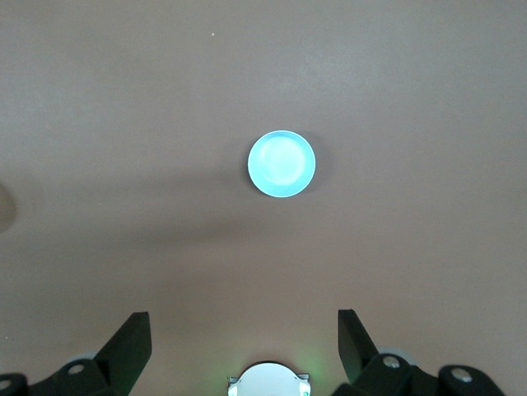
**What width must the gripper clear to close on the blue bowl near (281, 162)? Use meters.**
0.12 meters

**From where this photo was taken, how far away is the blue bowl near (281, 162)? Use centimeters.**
It's 60 centimeters away.

